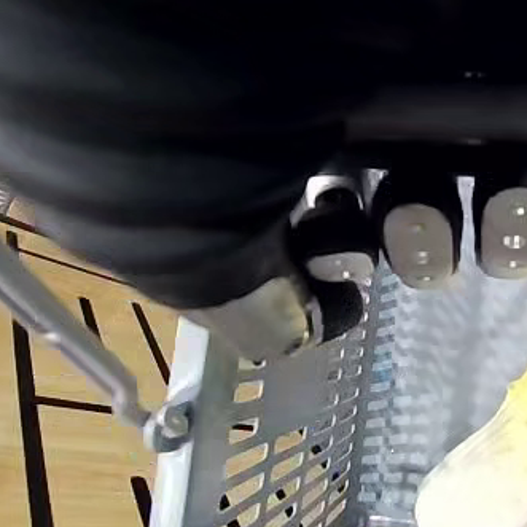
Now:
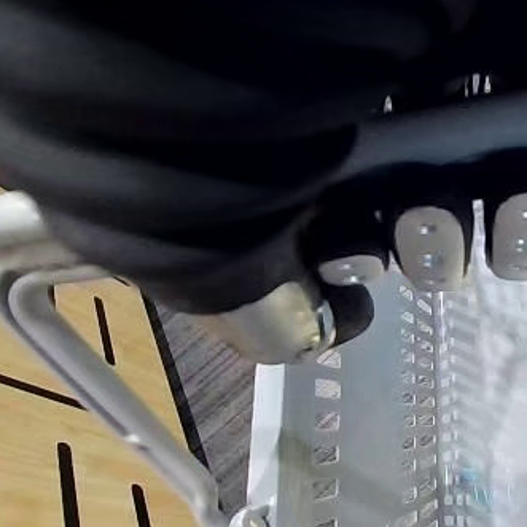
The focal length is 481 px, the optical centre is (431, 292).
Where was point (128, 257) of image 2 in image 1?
on the gripper
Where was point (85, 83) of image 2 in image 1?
on the gripper
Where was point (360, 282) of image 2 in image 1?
on the gripper
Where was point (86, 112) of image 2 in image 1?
on the gripper
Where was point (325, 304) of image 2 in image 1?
on the gripper
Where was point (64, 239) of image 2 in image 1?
on the gripper
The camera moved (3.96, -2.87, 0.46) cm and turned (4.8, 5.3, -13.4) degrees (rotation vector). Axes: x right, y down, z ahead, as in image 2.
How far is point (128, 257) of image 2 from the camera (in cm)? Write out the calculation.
In image 1: it moves with the camera, so can't triangulate
Depth by eye ≈ 7.0 cm
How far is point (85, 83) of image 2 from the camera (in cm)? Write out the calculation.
In image 1: it moves with the camera, so can't triangulate
Depth by eye ≈ 4.9 cm
